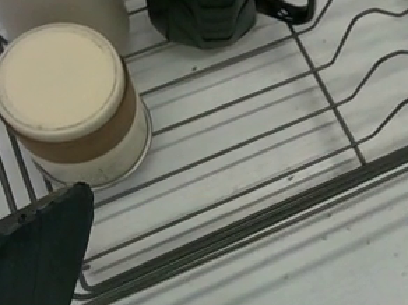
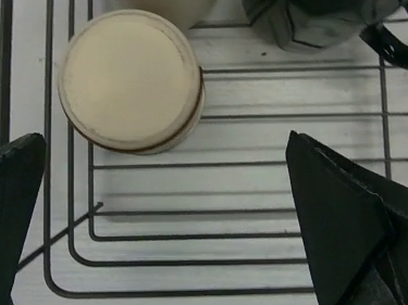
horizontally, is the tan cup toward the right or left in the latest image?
Left.
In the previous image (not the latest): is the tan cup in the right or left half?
Left.
